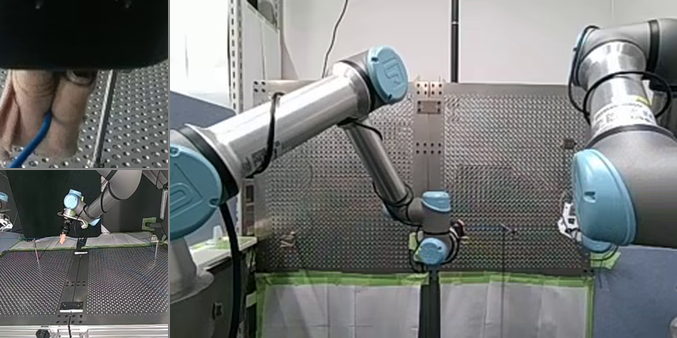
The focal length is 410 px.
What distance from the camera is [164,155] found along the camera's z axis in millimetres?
452

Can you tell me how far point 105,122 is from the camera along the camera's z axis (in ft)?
1.297

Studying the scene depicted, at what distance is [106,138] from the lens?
46.5 cm

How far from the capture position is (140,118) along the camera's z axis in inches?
20.57

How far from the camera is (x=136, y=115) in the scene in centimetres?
53.0

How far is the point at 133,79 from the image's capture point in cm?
63.9

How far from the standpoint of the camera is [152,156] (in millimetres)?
448

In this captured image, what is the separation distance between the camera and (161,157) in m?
0.446

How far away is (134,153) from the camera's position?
44.6 centimetres
